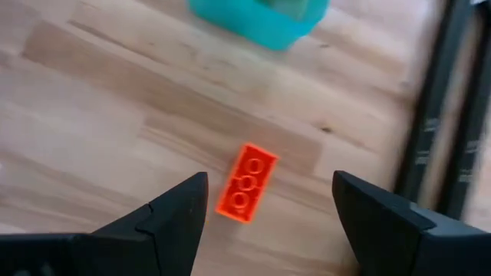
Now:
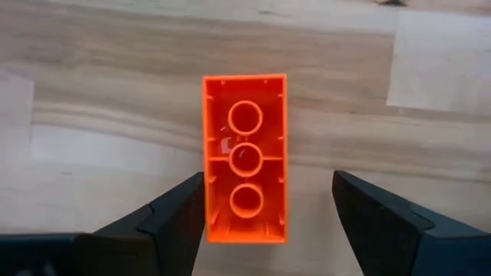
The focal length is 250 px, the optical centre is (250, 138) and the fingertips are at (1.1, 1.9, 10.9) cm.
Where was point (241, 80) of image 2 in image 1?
[259, 151]
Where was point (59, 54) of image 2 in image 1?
[165, 105]
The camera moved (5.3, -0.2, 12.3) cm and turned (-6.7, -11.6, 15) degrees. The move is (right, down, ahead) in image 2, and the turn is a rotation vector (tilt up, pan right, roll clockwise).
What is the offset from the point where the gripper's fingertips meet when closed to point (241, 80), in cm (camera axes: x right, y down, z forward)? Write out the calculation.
Same point in image 1: (259, 151)
Lens distortion: small
With the camera's turn undone = (259, 151) rotated by (6.7, 11.6, -15) degrees = (310, 112)
Shift in x = 310 − 241 = 69 px
Pixels from centre = 310 − 250 = 60 px
Depth = (focal length × move right − pixels from centre × move ahead) / shift = (250 × 5.3 − 60 × 12.3) / 69 = (1325 − 738) / 69 = 587 / 69 = 8.5 cm
Right of the camera = (x − centre x) × depth / focal length = (241 − 250) × 8.5 / 250 = -0.3 cm
Down from the camera = (y − centre y) × depth / focal length = (80 − 138) × 8.5 / 250 = -2.0 cm
Offset = (right, down, depth) − fingertips = (-0.3, -2.0, 8.5) − (1.1, 1.9, 10.9) = (-1.4, -3.9, -2.4) cm
Between the fingers? no
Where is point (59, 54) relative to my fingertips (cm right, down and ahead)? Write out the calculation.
Same point in image 1: (165, 105)
Lens distortion: small
With the camera's turn undone = (165, 105) rotated by (6.7, 11.6, -15) degrees = (208, 93)
Shift in x = 208 − 59 = 149 px
Pixels from centre = 208 − 250 = -42 px
Depth = (focal length × move right − pixels from centre × move ahead) / shift = (250 × 5.3 − (-42) × 12.3) / 149 = (1325 − (-516.6)) / 149 = 1841.6 / 149 = 12.4 cm
Right of the camera ≈ -9.7 cm
Down from the camera ≈ -4.2 cm
Offset = (right, down, depth) − fingertips = (-9.7, -4.2, 12.4) − (1.1, 1.9, 10.9) = (-10.8, -6.1, 1.5) cm
Between the fingers? no
